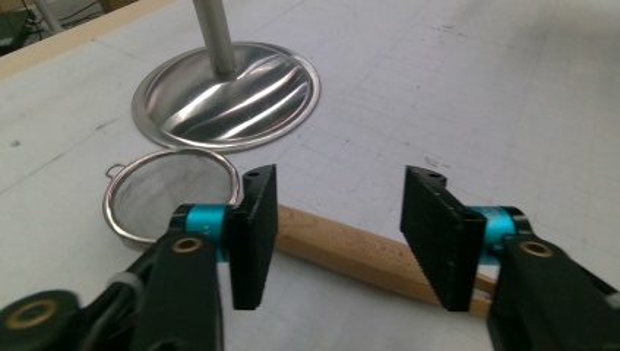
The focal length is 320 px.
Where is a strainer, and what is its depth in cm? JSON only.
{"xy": [182, 176], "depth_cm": 19.3}
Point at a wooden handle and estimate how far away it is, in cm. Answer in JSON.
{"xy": [345, 249], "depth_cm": 14.7}
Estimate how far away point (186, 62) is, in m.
0.27
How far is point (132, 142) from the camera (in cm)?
21.8
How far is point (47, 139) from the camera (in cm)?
22.1
